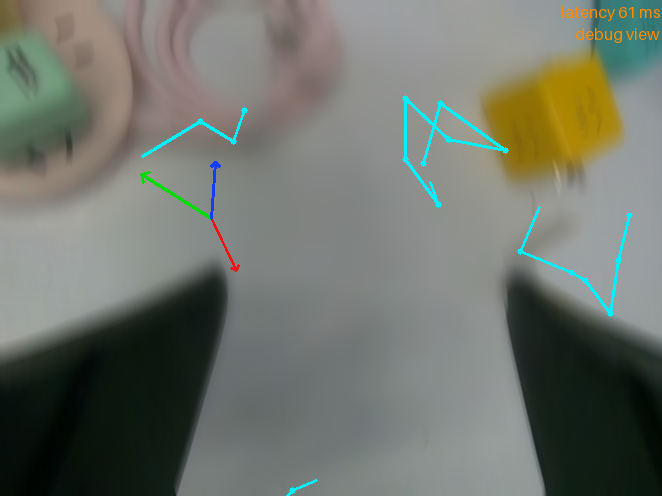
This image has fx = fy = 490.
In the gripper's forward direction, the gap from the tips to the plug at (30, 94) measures 5.4 cm.
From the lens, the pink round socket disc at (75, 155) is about 20.6 cm away.
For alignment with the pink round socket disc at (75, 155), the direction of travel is left.
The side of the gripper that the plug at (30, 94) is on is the left.
